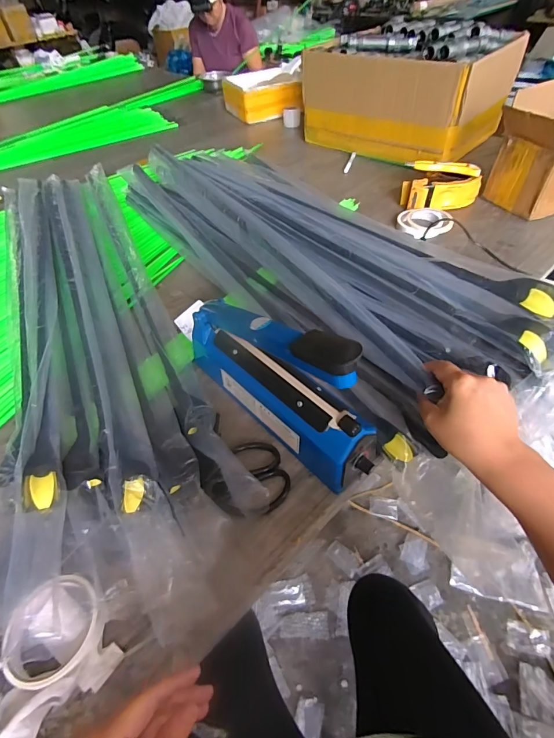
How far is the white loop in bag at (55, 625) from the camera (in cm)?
34.8
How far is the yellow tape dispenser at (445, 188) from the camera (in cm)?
84.2
